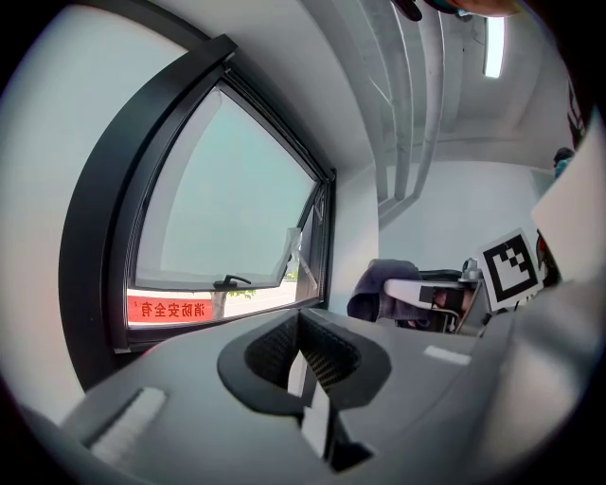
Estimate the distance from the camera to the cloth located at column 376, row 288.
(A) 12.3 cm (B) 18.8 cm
B
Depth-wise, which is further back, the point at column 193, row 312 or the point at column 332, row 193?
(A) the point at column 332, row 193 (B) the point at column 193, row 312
B
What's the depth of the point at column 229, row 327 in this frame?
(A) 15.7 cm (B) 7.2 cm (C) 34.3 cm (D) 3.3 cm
B
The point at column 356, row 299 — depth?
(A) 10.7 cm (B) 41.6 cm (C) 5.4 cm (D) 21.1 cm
D
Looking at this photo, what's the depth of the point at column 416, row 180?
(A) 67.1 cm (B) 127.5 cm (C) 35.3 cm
B
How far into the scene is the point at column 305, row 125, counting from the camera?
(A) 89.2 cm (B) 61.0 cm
B
